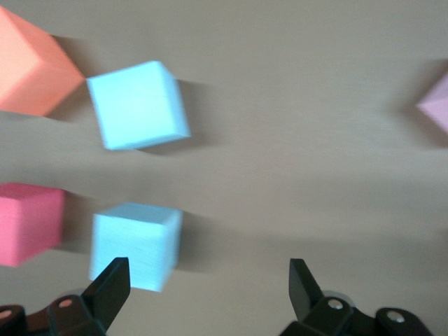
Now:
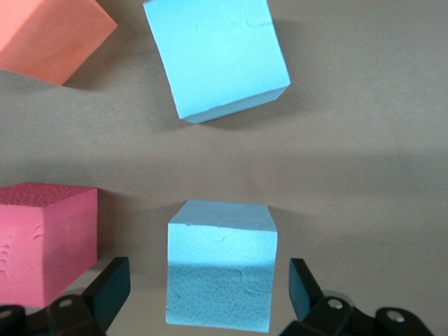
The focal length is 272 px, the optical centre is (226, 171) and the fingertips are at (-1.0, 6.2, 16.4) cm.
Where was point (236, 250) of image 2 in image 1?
[138, 234]
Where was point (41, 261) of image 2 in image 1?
[17, 236]
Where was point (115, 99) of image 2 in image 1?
[79, 128]
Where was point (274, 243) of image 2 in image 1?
[164, 232]
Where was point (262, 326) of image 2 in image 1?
[153, 286]
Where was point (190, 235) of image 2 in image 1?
[109, 223]
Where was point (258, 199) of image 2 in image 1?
[175, 205]
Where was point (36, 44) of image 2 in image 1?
[24, 95]
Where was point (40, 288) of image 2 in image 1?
[15, 254]
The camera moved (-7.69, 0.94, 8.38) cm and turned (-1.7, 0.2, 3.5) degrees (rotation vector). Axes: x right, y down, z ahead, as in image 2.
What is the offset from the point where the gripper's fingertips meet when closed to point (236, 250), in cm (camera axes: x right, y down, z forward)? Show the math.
In image 1: (138, 234)
Lens distortion: small
Without the rotation = (138, 234) rotated by (1.7, -0.2, -3.5) degrees = (141, 231)
Parallax in x = 141 - 236 = -95 px
Pixels from centre = 141 - 226 = -85 px
Depth = (focal length * move right - pixels from centre * move ahead) / parallax = (272 * (-7.69) - (-85) * 8.38) / (-95) = (-2091.68 - (-712.3)) / (-95) = -1379.38 / (-95) = 14.5 cm
Right of the camera = (x - centre x) * depth / focal length = (236 - 226) * 14.5 / 272 = 0.5 cm
Down from the camera = (y - centre y) * depth / focal length = (250 - 171) * 14.5 / 272 = 4.2 cm
Offset = (right, down, depth) - fingertips = (0.5, 4.2, 14.5) - (-1.0, 6.2, 16.4) = (1.5, -2.0, -1.9) cm
Would closing now pinch that exact spot? no
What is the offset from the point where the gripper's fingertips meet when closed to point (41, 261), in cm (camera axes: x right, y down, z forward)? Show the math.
In image 1: (17, 236)
Lens distortion: small
Without the rotation = (17, 236) rotated by (1.7, -0.2, -3.5) degrees = (21, 240)
Parallax in y = 240 - 261 = -21 px
Pixels from centre = 240 - 171 = 69 px
Depth = (focal length * move down - pixels from centre * move ahead) / parallax = (272 * 0.94 - 69 * 8.38) / (-21) = (255.68 - 578.22) / (-21) = -322.54 / (-21) = 15.4 cm
Right of the camera = (x - centre x) * depth / focal length = (41 - 226) * 15.4 / 272 = -10.5 cm
Down from the camera = (y - centre y) * depth / focal length = (261 - 171) * 15.4 / 272 = 5.1 cm
Offset = (right, down, depth) - fingertips = (-10.5, 5.1, 15.4) - (-1.0, 6.2, 16.4) = (-9.5, -1.1, -1.0) cm
Would closing now pinch that exact spot? no
